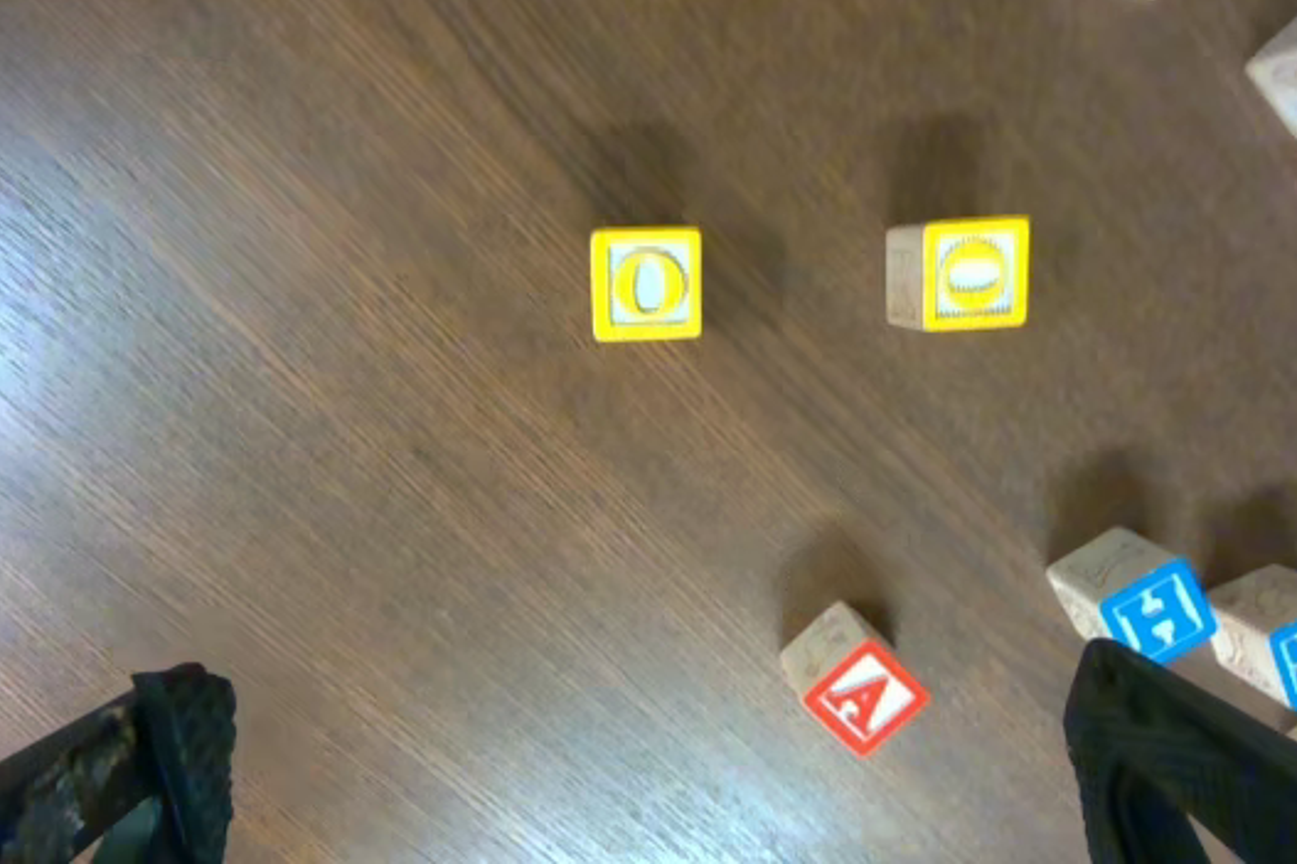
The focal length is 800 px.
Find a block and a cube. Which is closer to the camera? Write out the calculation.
Block: at (956, 259), depth ≈ 22.4 cm
Cube: at (1295, 641), depth ≈ 24.9 cm
Comparison: 22.4 < 24.9
Closer: block
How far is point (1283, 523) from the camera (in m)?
0.274
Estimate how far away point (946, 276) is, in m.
0.225
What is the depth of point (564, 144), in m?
0.244
